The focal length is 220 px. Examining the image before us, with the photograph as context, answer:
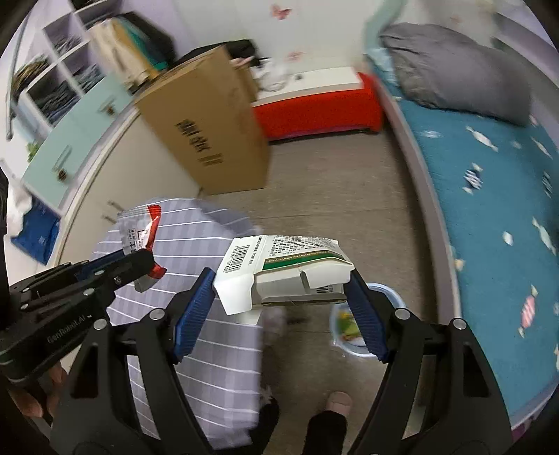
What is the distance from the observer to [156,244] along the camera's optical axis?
0.383m

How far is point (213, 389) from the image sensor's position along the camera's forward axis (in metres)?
0.214

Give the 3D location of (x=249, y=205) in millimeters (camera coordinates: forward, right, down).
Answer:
(1289, -189, -61)

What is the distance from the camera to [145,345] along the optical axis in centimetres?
5.4

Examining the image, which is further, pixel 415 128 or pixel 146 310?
pixel 415 128

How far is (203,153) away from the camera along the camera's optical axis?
1097 mm

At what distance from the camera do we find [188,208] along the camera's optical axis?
0.401 meters

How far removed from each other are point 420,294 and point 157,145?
1510mm

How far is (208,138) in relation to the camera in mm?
1006

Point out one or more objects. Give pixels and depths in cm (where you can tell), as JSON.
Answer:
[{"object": "white carton", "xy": [280, 270], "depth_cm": 10.1}, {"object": "blue bin", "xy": [391, 292]}]

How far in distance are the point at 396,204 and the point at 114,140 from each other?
1.436 meters

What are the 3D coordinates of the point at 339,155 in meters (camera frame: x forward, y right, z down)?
(1.292, 0.366, -0.377)

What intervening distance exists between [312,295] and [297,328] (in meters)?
0.874

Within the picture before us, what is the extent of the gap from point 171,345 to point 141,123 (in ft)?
3.911

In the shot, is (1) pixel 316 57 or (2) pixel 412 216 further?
(1) pixel 316 57

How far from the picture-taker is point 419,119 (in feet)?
2.347

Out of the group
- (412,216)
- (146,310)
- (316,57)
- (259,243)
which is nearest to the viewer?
(259,243)

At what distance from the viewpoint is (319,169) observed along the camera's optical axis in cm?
128.1
